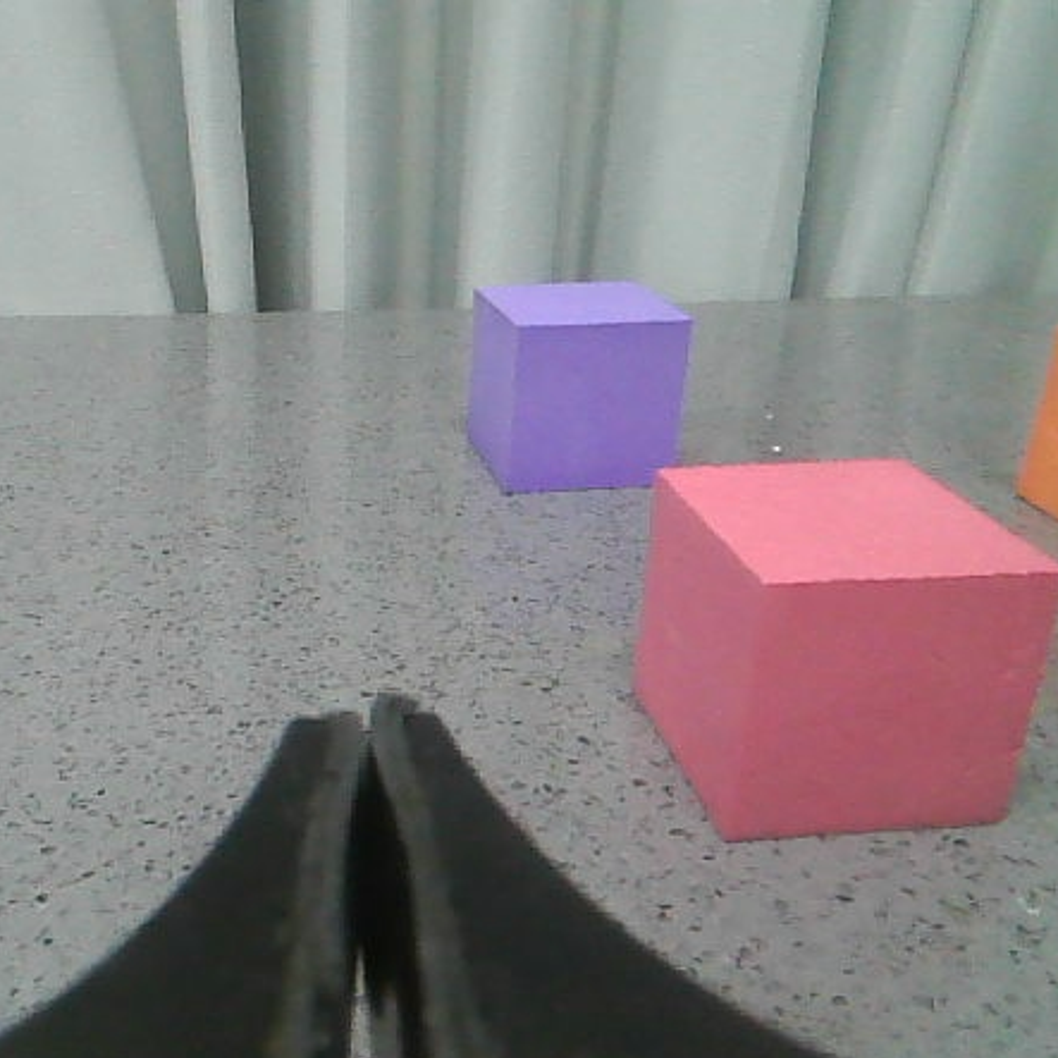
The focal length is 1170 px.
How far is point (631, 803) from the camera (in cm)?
25.0
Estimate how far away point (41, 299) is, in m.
0.63
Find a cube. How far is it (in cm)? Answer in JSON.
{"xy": [849, 626], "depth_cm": 22.1}
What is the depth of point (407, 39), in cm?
63.1
